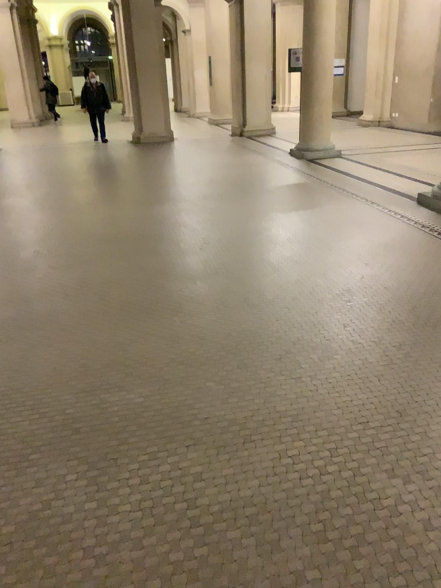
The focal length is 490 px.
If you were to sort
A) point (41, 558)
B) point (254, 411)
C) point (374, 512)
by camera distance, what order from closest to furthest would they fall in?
point (41, 558) → point (374, 512) → point (254, 411)

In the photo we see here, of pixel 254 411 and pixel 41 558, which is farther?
pixel 254 411

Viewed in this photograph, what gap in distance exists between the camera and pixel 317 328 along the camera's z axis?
290 centimetres

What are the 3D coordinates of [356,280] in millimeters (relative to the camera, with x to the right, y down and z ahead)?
(988, -53, 3531)

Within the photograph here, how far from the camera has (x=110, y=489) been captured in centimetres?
182

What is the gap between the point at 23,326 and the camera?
10.2ft

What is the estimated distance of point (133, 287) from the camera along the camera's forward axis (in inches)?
141

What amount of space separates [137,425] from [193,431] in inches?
9.9

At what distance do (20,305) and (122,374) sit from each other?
126 cm

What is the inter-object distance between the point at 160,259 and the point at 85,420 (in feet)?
6.74

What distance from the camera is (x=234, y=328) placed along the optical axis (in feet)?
9.68

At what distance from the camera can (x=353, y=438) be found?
2.01 metres

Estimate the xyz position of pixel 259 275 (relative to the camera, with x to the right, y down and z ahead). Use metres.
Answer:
(0.30, -0.09, 3.68)

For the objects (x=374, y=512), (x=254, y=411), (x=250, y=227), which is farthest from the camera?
(x=250, y=227)

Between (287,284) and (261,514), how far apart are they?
6.63 ft

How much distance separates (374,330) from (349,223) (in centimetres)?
226

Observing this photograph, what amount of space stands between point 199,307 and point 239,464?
1.45 m

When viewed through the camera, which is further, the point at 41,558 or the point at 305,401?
the point at 305,401

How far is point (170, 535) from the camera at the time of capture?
161 centimetres

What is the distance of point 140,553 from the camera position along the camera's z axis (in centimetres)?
154

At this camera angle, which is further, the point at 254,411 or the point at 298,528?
the point at 254,411

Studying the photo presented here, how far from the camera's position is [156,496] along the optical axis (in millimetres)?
1775

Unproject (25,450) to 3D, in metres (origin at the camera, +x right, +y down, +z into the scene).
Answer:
(-0.81, 0.68, 2.03)
